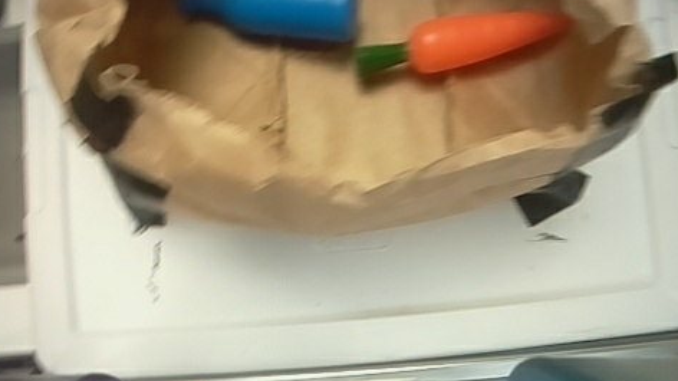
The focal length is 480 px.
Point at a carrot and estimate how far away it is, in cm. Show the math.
Position in the image: (443, 43)
Opposite edges: (458, 15), (468, 63)
Apparent size = sqrt((468 - 458)^2 + (63 - 15)^2) = 49 px
Actual size: about 2.7 cm
Depth = focal length * actual size / apparent size = 480 * 2.7 / 49 = 26.4 cm
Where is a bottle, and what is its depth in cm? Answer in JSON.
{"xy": [305, 7], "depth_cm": 26.0}
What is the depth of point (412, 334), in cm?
27.6
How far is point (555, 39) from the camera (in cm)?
27.1
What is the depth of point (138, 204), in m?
0.270
